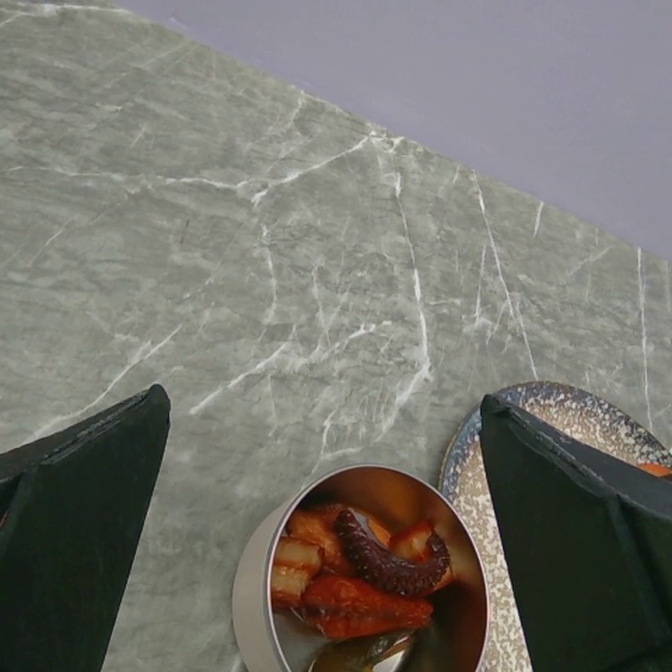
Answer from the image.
Poking the plate located at column 571, row 409 so it moves toward the image's vertical centre line: right or left side?

right

If the camera pans left, does the plate located at column 571, row 409 leave the frame earlier or later than whatever is at the centre right now?

earlier

